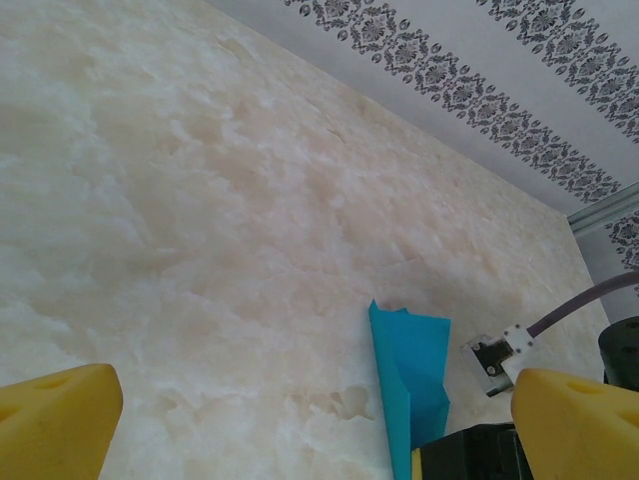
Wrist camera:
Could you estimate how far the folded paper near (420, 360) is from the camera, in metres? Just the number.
0.372
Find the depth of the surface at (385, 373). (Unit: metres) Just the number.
0.338
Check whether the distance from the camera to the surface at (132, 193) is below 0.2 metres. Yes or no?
No
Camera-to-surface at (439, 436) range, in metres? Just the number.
0.344
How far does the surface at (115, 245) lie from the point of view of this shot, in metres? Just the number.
0.275
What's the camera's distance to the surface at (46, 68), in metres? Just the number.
0.307
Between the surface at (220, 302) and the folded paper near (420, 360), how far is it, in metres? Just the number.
0.199
